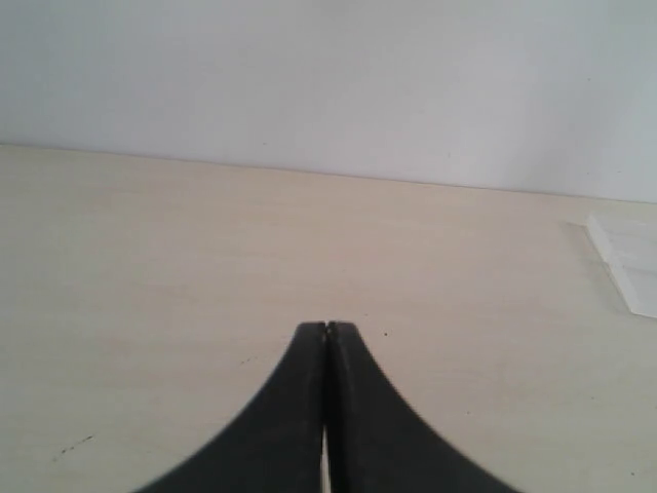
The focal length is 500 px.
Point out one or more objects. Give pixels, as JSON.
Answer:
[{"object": "clear case", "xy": [627, 271]}]

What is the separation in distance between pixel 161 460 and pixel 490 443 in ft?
0.702

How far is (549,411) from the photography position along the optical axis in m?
0.377

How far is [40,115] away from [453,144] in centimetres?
54.1

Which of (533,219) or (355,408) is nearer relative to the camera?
(355,408)

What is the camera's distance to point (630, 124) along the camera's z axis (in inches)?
27.38

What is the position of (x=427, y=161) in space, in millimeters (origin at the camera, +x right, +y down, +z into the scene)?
(141, -87, 707)

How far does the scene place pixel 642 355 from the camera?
1.459ft

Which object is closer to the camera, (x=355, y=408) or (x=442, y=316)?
(x=355, y=408)

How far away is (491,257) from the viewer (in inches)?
22.15

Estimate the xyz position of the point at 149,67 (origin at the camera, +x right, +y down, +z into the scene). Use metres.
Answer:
(-0.217, -0.191, 0.623)

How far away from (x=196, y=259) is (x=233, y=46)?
0.278 metres

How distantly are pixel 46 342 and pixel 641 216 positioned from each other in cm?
73.2

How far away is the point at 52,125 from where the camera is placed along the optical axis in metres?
0.656

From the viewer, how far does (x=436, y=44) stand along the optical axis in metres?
0.626

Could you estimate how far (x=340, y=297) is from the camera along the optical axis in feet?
1.530

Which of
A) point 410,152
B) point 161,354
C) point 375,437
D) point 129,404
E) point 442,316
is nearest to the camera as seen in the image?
point 375,437

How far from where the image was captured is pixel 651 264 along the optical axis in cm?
59.0
